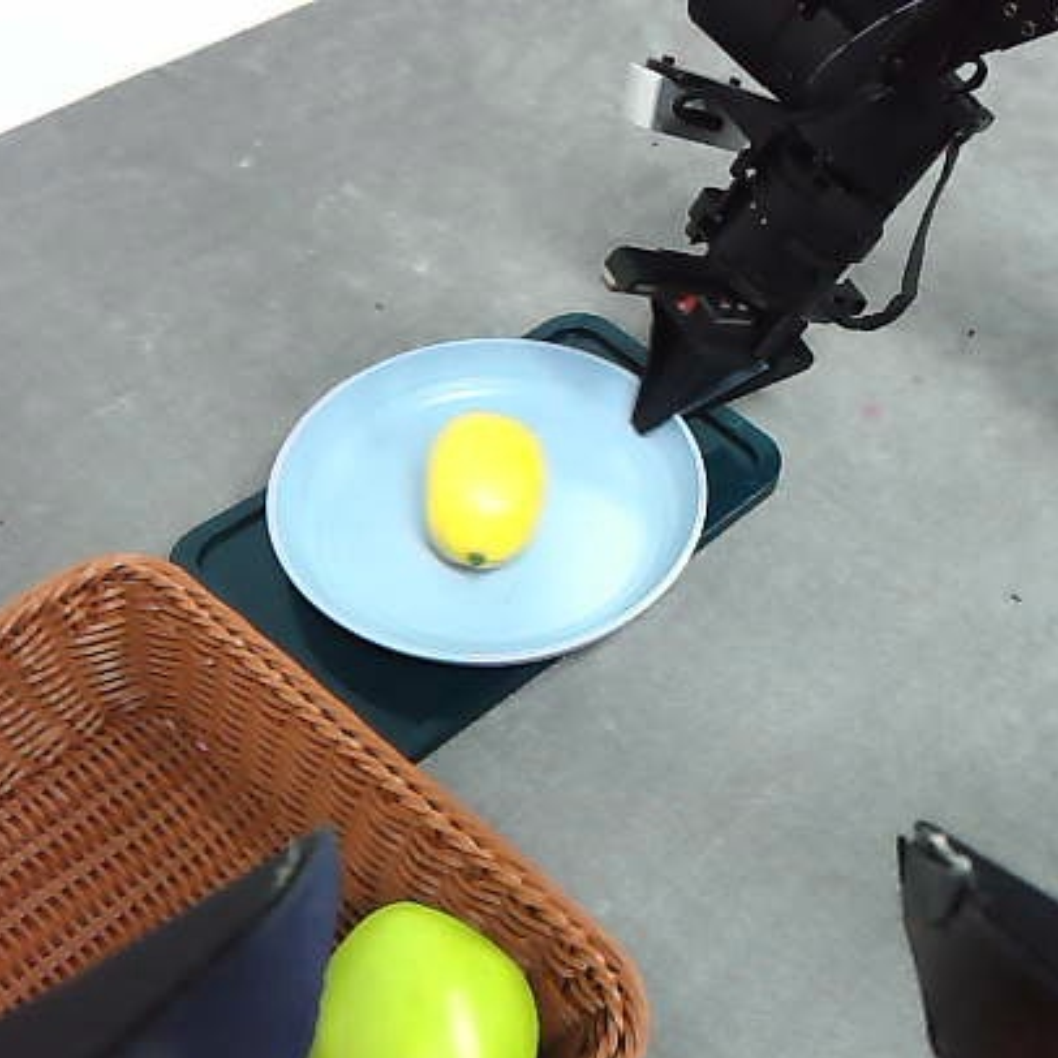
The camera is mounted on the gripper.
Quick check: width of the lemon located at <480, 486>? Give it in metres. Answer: about 0.055 metres
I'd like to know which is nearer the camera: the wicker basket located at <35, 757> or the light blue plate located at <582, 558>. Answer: the wicker basket
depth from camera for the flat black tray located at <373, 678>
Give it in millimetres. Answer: about 516 millimetres
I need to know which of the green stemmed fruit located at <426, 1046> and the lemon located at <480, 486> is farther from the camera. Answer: the lemon
